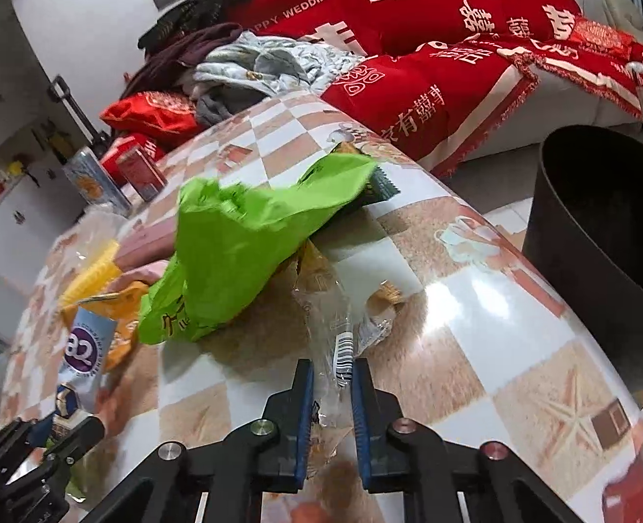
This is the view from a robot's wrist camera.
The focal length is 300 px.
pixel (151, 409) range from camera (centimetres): 16.7
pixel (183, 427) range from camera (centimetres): 15.1
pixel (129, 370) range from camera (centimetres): 19.9
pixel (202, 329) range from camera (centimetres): 17.9
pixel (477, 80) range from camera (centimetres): 67.5
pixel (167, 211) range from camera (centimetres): 35.7
